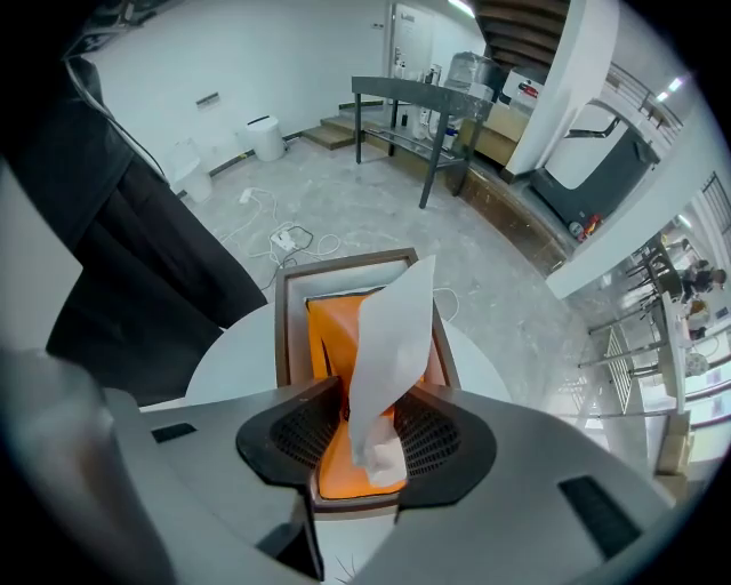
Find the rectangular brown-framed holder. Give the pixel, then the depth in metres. 284,335, 0.117 m
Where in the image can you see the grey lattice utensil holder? No grey lattice utensil holder in view, so I can't say.
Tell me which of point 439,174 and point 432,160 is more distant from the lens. Point 439,174.
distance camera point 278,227 1.175 m.
